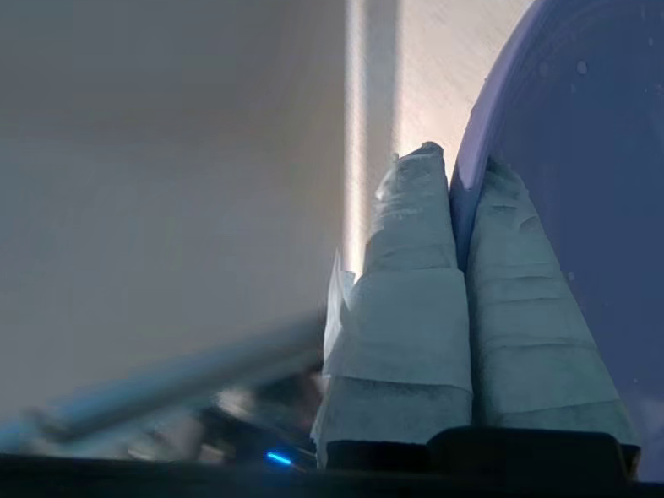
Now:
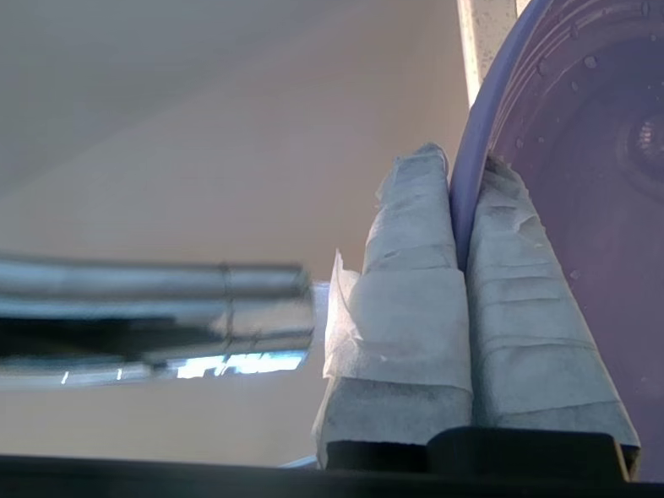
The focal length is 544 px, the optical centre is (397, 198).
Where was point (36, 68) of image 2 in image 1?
out of view
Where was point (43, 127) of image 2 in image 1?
out of view
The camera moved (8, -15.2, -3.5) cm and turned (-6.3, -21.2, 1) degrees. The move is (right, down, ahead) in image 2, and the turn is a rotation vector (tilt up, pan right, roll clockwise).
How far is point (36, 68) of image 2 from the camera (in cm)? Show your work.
Match in image 1: out of view, so can't triangulate
Estimated depth: about 41.3 cm
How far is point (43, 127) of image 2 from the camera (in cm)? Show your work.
Match in image 1: out of view, so can't triangulate
Estimated depth: about 42.4 cm
